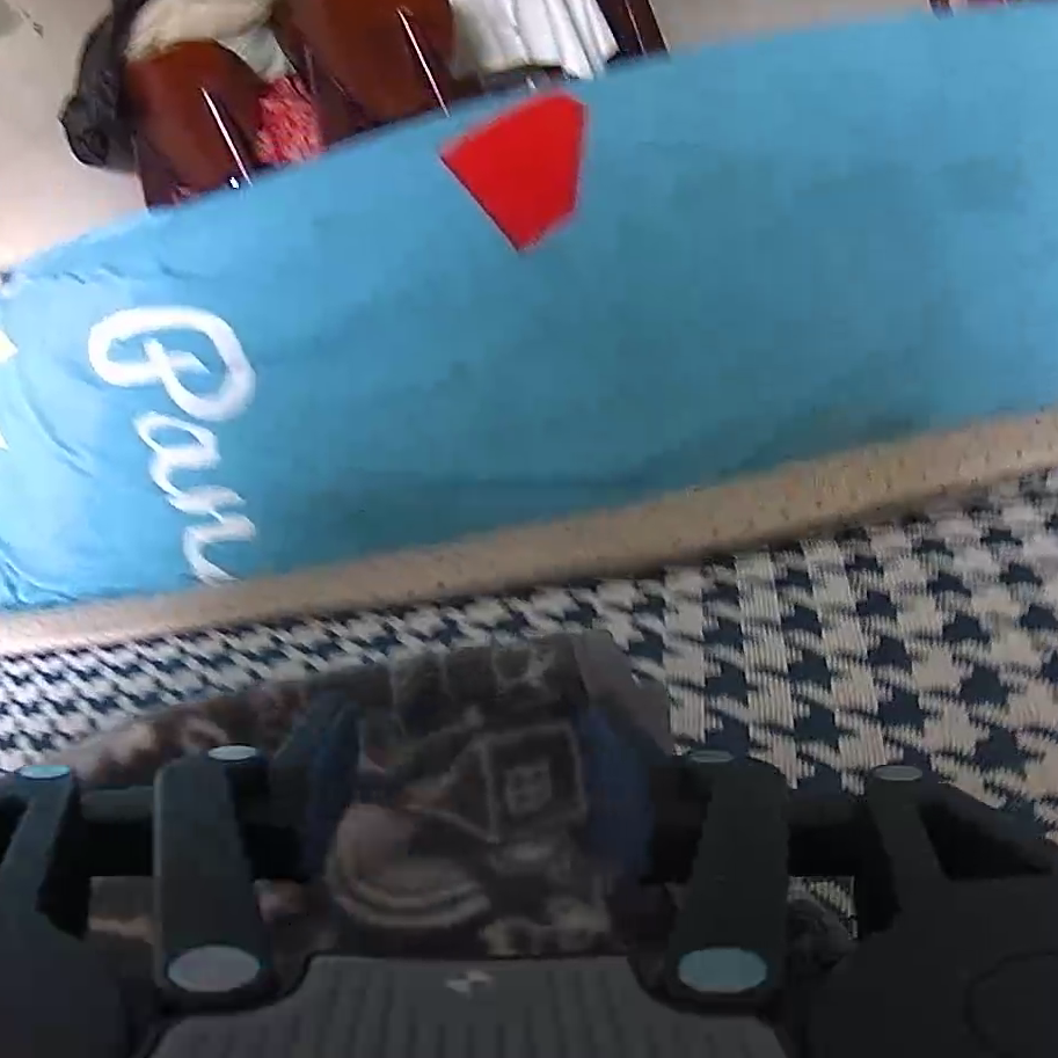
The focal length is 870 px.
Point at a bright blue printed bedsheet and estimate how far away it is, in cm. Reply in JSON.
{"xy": [758, 254], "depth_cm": 29.5}
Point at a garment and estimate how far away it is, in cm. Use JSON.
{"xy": [95, 123], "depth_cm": 149.4}
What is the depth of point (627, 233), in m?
0.306
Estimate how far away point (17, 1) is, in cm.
142.3
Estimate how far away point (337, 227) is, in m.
0.333
